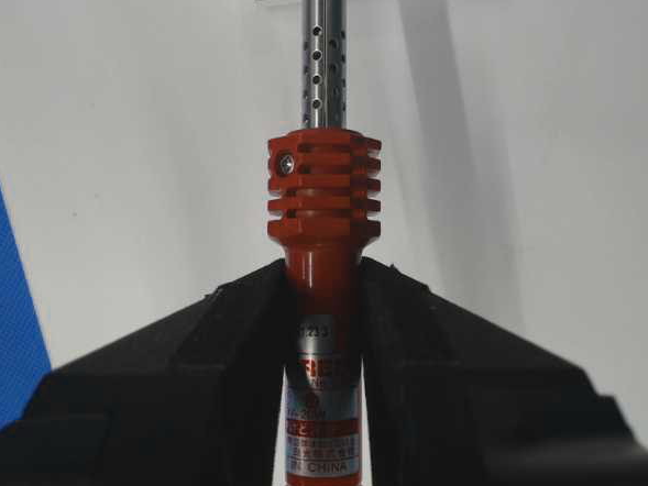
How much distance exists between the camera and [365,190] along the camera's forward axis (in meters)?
0.150

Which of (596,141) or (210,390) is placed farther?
(596,141)

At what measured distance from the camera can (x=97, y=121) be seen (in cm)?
20.7

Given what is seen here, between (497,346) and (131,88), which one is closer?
(497,346)

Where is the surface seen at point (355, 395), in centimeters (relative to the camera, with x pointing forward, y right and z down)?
(14.5, 0.7, 3.1)

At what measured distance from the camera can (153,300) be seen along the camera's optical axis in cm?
21.9

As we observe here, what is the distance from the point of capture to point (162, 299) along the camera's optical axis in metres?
0.219

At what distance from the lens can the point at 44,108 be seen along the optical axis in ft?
0.676

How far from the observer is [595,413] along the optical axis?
0.241 ft

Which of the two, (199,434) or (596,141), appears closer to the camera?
(199,434)

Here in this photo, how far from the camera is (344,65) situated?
15.7 cm

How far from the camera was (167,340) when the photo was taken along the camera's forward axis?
0.312 feet

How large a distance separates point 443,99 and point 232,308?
119 millimetres

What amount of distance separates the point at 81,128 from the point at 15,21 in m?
0.034

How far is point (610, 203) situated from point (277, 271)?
0.392 feet

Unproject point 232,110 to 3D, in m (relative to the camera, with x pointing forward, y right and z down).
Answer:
(0.206, -0.026, -0.038)

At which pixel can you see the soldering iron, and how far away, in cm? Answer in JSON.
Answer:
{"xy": [322, 217], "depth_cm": 14.3}

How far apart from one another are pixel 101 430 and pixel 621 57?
18.5cm
